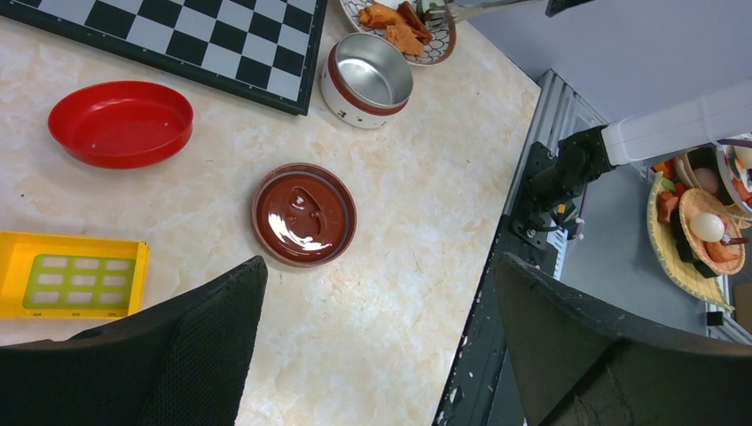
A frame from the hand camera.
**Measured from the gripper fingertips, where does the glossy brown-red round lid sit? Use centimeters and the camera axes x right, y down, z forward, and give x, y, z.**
(-8.7, -1.9, 27.9)

